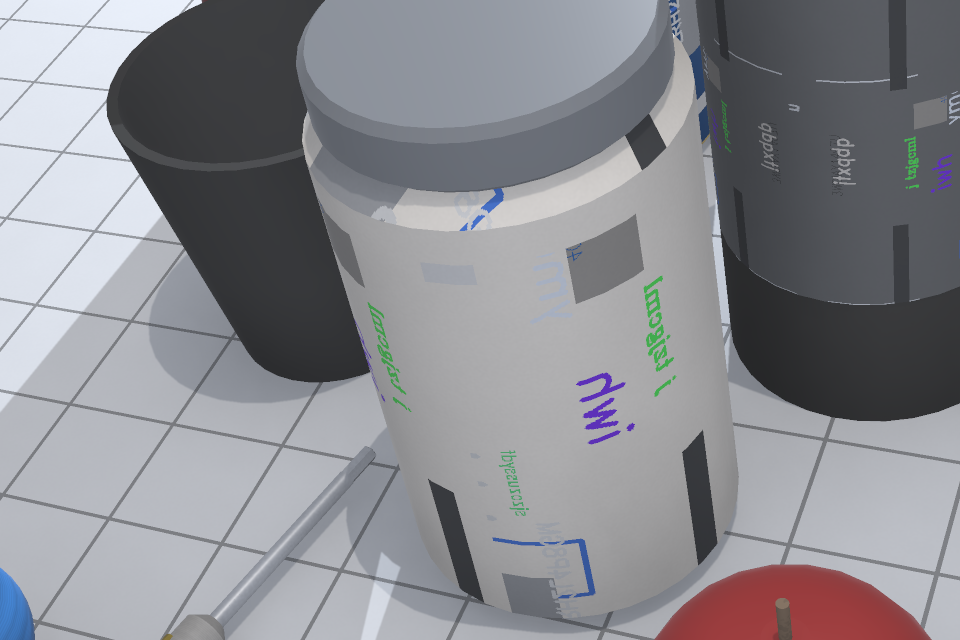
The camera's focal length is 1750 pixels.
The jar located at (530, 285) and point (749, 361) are 136 millimeters apart.
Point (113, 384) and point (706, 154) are 187 millimeters apart.
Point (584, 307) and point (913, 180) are 92 millimeters apart.
